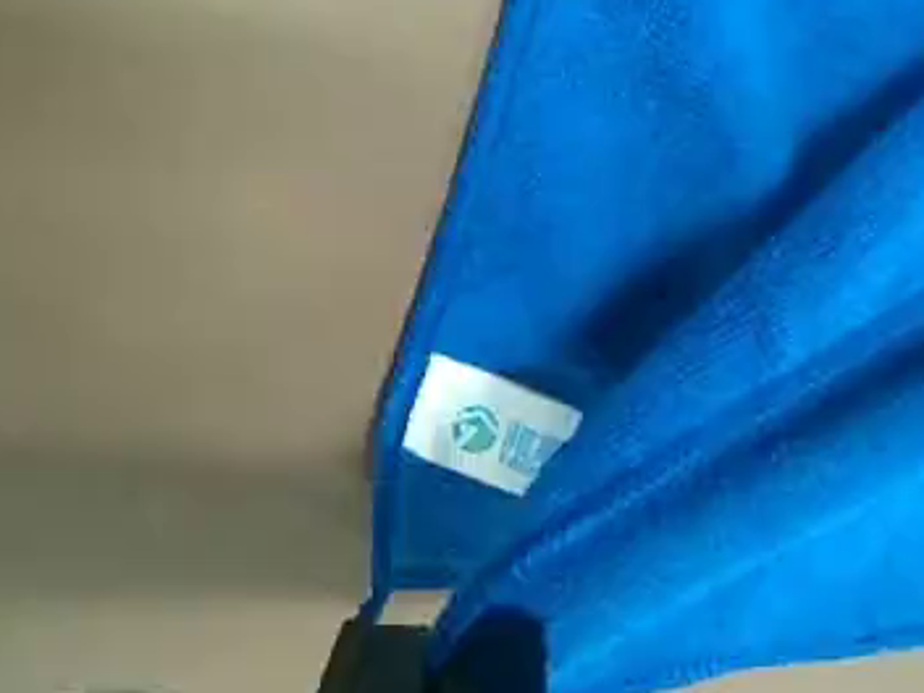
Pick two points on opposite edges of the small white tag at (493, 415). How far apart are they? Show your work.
True span ≈ 2.2 cm
Edges: (469, 475), (508, 381)
Apparent span = √((508 - 469)² + (475 - 381)²) = 102 px
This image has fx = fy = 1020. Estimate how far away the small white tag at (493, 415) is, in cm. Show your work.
Depth = focal length · true span / apparent span = 1020 · 2.2 / 102 = 22.0 cm
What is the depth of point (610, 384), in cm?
21.8
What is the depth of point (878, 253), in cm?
21.6
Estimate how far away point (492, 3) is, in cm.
18.0
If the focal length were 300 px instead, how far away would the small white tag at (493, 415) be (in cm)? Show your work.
Depth = focal length · true span / apparent span = 300 · 2.2 / 102 = 6.5 cm
